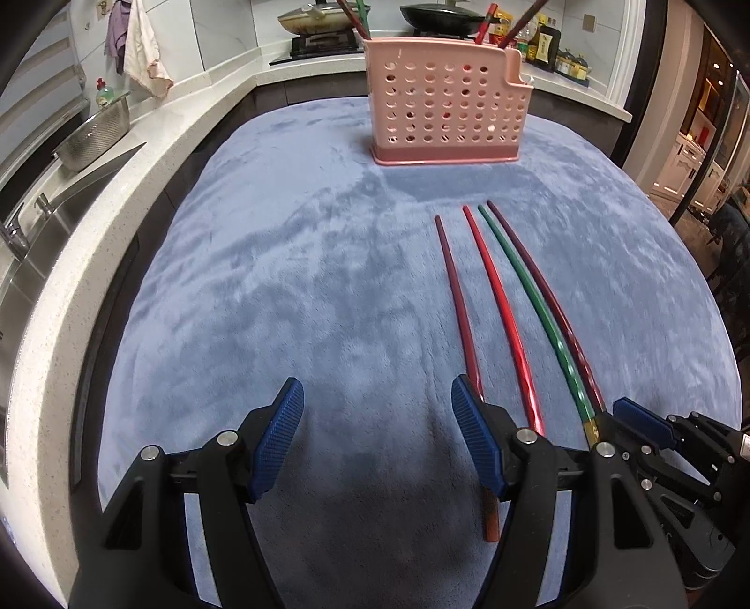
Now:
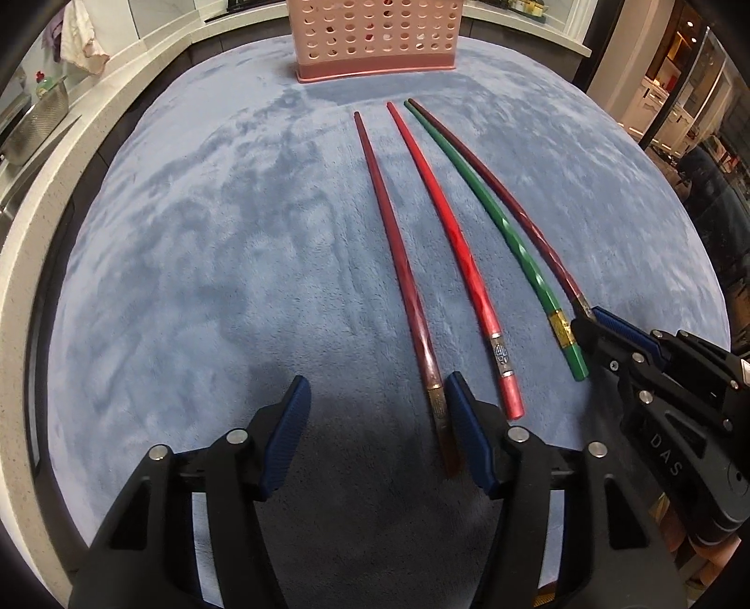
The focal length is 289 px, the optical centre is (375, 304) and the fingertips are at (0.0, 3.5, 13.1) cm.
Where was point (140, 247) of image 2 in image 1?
[231, 325]
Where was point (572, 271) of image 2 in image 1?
[605, 380]
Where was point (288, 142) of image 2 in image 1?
[374, 240]
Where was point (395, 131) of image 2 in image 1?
[472, 241]
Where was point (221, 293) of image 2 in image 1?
[320, 389]
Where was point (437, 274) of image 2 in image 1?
[502, 389]
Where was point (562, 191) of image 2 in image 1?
[606, 303]
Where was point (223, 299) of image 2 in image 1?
[322, 395]
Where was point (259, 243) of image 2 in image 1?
[356, 348]
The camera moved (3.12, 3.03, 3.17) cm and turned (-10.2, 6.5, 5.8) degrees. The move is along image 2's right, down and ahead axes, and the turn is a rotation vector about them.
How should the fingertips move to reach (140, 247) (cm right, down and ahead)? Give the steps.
Match in image 1: (231, 325)
Lens distortion: too large to triangulate
Estimated depth ≈ 13.9 cm
Right of the camera ≈ -15.3 cm
Down from the camera ≈ -3.7 cm
From the fingertips = (right, down, depth) − fingertips = (-15.3, -3.7, 13.9) − (0.0, 3.5, 13.1) = (-15.3, -7.2, 0.8) cm
Between the fingers? no
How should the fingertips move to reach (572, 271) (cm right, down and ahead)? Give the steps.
Match in image 1: (605, 380)
Lens distortion: too large to triangulate
Estimated depth ≈ 14.4 cm
Right of the camera ≈ 11.8 cm
Down from the camera ≈ -2.0 cm
From the fingertips = (right, down, depth) − fingertips = (11.8, -2.0, 14.4) − (0.0, 3.5, 13.1) = (11.8, -5.5, 1.3) cm
Between the fingers? no
